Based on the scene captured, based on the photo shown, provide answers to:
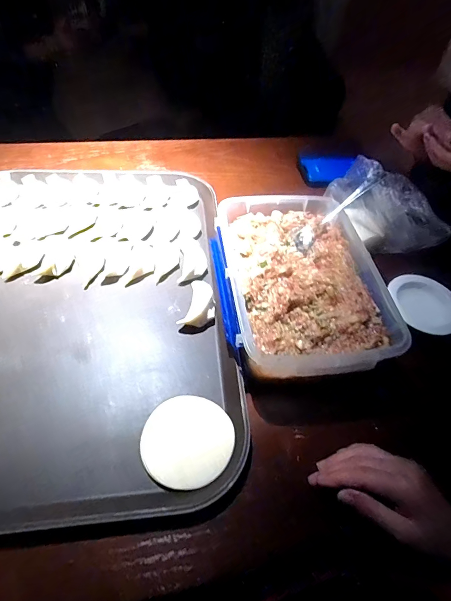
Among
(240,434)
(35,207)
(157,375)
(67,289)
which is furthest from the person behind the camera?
(35,207)

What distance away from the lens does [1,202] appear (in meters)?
0.514

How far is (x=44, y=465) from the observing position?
32.1 cm

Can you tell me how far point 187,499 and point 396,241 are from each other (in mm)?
453

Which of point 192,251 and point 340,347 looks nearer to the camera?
point 340,347

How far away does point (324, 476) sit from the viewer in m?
0.320

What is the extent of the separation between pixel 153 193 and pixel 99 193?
0.272ft

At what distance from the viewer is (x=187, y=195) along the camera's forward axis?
0.576 meters

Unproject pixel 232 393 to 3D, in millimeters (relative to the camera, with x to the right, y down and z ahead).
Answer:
(8, 98, 369)

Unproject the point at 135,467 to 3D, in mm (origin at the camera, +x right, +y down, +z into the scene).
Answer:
(-85, 157, 329)

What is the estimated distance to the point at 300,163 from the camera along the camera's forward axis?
664 millimetres

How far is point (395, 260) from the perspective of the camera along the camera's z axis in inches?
21.27

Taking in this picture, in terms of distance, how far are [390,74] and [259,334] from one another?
1.492 feet

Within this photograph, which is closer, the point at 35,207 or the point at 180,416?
the point at 180,416

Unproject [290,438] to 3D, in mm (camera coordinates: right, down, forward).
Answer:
(67, 142, 360)

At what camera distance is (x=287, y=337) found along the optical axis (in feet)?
1.250

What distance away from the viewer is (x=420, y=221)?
1.801ft

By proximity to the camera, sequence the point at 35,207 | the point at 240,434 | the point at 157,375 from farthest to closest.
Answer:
the point at 35,207
the point at 157,375
the point at 240,434

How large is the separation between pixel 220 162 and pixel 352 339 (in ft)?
1.476

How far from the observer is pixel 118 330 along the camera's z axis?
41.7 centimetres

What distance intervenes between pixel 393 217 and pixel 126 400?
0.442 metres

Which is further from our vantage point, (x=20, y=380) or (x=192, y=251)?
(x=192, y=251)

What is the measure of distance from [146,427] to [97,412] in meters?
0.053
